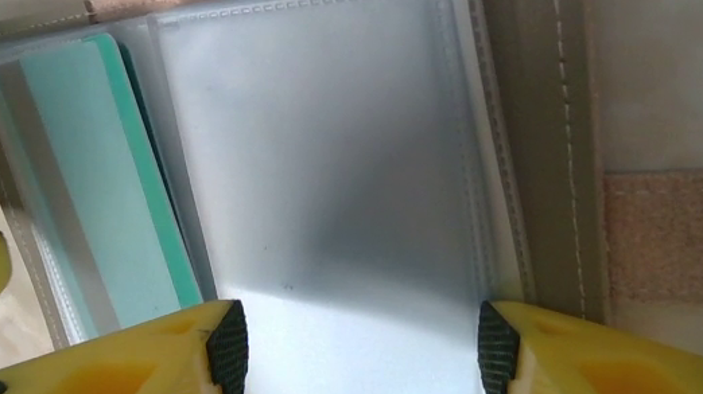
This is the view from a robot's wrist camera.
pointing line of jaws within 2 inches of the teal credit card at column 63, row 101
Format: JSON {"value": false}
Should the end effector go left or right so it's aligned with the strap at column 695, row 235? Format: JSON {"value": "right"}
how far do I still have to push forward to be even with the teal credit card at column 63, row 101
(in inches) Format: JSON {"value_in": 1.8}
